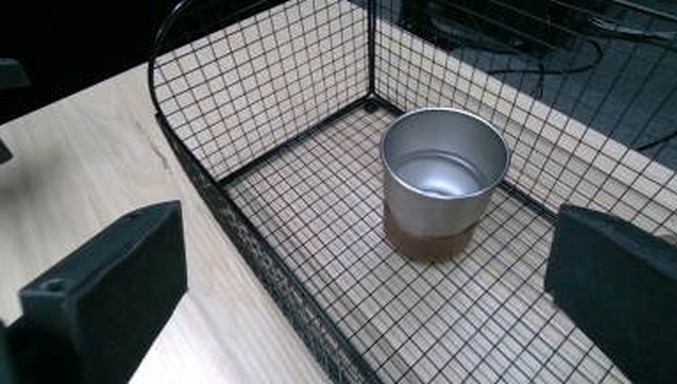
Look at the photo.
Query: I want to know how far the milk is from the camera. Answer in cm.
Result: Milk not visible.
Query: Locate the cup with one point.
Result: column 442, row 174
